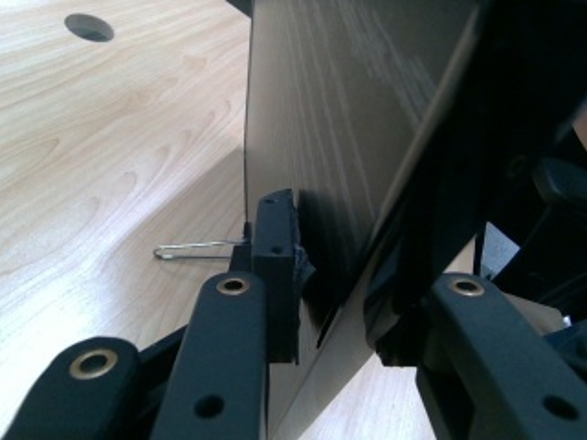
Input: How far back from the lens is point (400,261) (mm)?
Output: Depth: 66mm.
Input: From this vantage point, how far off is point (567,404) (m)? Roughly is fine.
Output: Maybe 0.05m.
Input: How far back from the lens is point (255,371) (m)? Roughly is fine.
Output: Maybe 0.06m.
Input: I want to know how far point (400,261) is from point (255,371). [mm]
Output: Straight line: 29mm.
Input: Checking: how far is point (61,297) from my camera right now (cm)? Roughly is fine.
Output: It's roughly 25cm from the lens.
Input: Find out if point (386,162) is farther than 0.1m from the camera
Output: no
